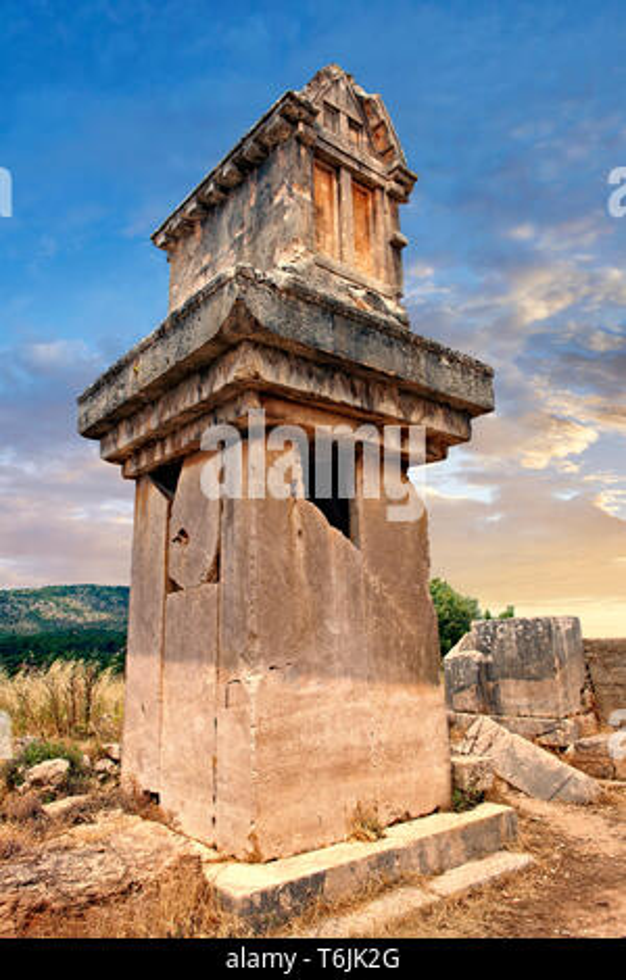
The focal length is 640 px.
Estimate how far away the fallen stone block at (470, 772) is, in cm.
344.9
